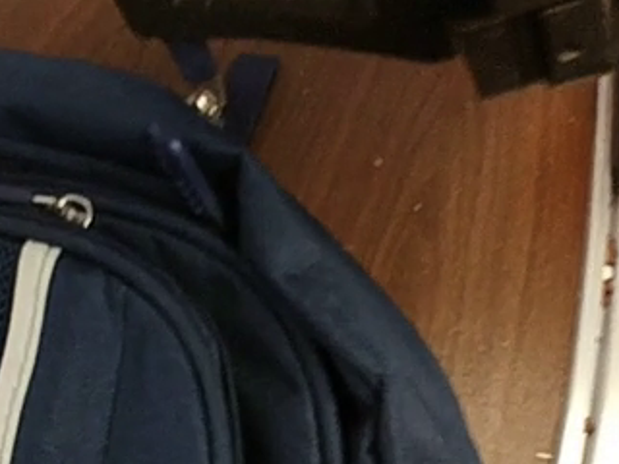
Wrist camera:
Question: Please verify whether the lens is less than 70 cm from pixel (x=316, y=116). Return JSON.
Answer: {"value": true}

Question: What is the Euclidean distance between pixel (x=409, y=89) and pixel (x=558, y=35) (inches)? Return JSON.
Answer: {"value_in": 10.2}

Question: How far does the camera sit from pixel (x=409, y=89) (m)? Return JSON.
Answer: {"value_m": 0.365}

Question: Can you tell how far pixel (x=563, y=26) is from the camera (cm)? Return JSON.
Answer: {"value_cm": 10.8}

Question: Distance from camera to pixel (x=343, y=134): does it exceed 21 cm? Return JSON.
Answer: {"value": true}

